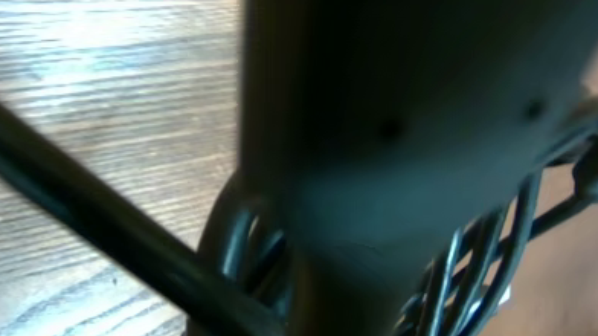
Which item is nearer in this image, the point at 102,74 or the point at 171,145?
the point at 102,74

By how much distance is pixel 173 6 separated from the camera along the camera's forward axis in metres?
0.21

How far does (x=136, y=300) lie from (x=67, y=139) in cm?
8.0

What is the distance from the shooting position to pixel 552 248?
39.4 cm

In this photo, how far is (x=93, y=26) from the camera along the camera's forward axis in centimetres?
19.5

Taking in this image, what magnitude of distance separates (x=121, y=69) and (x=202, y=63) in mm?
37

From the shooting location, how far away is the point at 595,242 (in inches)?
16.70

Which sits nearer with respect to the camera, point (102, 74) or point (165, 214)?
point (102, 74)

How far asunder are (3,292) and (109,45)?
0.366ft

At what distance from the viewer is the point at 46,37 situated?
0.18m

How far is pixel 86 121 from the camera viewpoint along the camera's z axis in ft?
0.65

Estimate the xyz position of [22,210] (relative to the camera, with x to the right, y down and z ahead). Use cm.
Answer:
(-11.3, 1.7, 19.0)

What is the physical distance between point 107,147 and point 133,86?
0.03 meters

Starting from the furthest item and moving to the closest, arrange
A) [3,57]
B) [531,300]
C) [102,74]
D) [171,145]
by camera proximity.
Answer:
[531,300] → [171,145] → [102,74] → [3,57]

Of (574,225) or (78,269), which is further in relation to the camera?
(574,225)

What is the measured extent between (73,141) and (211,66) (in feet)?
0.23

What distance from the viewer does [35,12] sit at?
0.598 feet

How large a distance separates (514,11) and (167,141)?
7.55 inches

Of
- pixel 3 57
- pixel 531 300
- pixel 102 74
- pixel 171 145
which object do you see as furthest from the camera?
pixel 531 300

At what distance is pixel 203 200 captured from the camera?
9.16 inches

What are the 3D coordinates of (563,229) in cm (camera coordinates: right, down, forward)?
(19.7, 4.7, 39.7)

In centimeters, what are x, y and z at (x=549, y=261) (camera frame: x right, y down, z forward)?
(18.7, 7.1, 39.4)

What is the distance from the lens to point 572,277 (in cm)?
41.6
